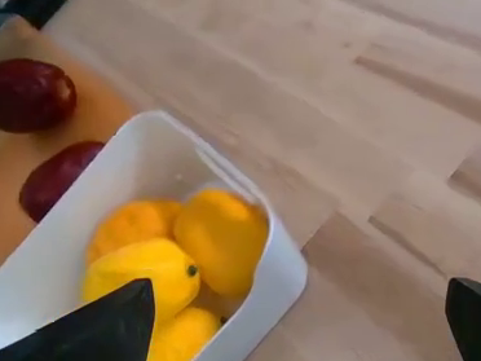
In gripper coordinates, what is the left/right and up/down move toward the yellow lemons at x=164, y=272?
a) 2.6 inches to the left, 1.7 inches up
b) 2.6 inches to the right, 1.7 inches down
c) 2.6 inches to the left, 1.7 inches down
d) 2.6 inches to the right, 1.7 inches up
c
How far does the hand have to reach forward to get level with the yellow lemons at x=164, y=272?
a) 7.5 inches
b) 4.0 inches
b
